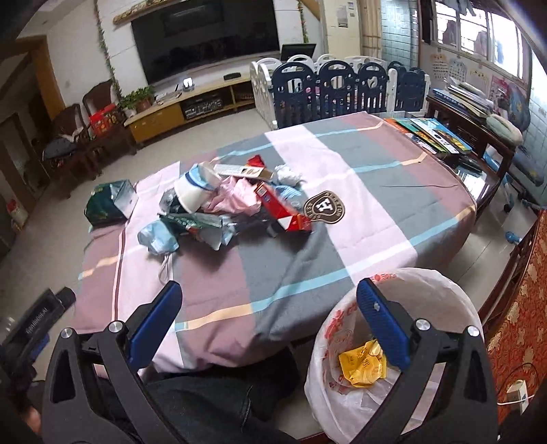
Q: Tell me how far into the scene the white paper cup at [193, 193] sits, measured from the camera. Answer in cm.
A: 37.2 cm.
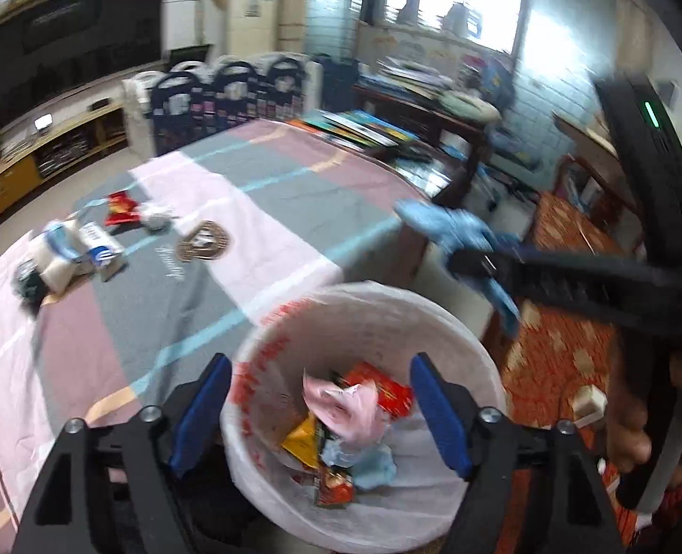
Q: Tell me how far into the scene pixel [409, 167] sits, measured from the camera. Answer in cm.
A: 61.9 cm.
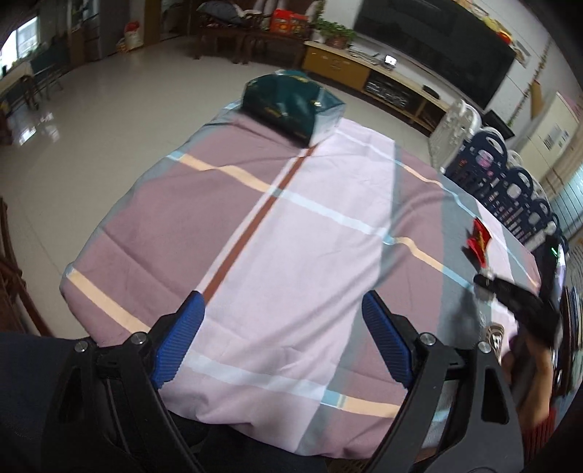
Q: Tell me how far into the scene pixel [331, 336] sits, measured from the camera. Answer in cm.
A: 18.9 cm.
